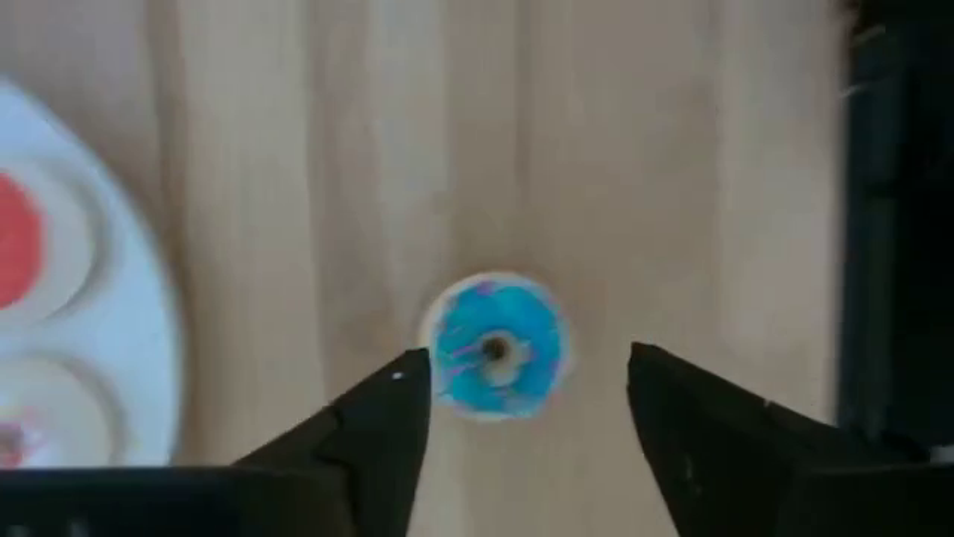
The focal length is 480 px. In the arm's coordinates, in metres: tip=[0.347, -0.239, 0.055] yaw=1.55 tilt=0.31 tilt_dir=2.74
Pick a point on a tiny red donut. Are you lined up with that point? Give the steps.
Tiny red donut: pixel (21, 221)
Going straight down, the gripper lands at: (495, 324)
Offset right in the image ≈ -0.142 m
Offset up in the image ≈ 0.033 m
Image right, in the arm's axes = (cos(yaw), sin(yaw)) = (cos(1.55), sin(1.55)) = (0.021, 1.000)
Image up, in the arm's axes = (-sin(yaw), cos(yaw)) = (-1.000, 0.021)
Move = offset right × image right + offset up × image up = -0.142 × (0.021, 1.000) + 0.033 × (-1.000, 0.021) = (-0.036, -0.141) m
New position = tip + move = (0.347, -0.239) + (-0.036, -0.141) = (0.311, -0.380) m
Distance to move = √((-0.036)² + (-0.141)²) = 0.146 m
Lined up (within 0.02 m)? 0.146 ≥ 0.02, so no
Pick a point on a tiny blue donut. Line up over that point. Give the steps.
Tiny blue donut: pixel (495, 337)
Going straight down, the gripper lands at: (495, 324)
Offset right in the image ≈ 0.000 m
Offset up in the image ≈ -0.005 m
Image right, in the arm's axes = (cos(yaw), sin(yaw)) = (cos(1.55), sin(1.55)) = (0.021, 1.000)
Image up, in the arm's axes = (-sin(yaw), cos(yaw)) = (-1.000, 0.021)
Move = offset right × image right + offset up × image up = 0.000 × (0.021, 1.000) + (-0.005) × (-1.000, 0.021) = (0.005, 0.000) m
New position = tip + move = (0.347, -0.239) + (0.005, 0.000) = (0.352, -0.239) m
Distance to move = √(0.005² + 0.000²) = 0.005 m
Already lined up (within 0.02 m)? 0.005 < 0.02, so yes
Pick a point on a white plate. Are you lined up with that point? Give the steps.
White plate: pixel (114, 330)
Going straight down, the gripper lands at: (495, 324)
Offset right in the image ≈ -0.120 m
Offset up in the image ≈ -0.001 m
Image right, in the arm's axes = (cos(yaw), sin(yaw)) = (cos(1.55), sin(1.55)) = (0.021, 1.000)
Image up, in the arm's axes = (-sin(yaw), cos(yaw)) = (-1.000, 0.021)
Move = offset right × image right + offset up × image up = -0.120 × (0.021, 1.000) + (-0.001) × (-1.000, 0.021) = (-0.002, -0.120) m
New position = tip + move = (0.347, -0.239) + (-0.002, -0.120) = (0.345, -0.359) m
Distance to move = √((-0.002)² + (-0.120)²) = 0.120 m
Lined up (within 0.02 m)? 0.120 ≥ 0.02, so no
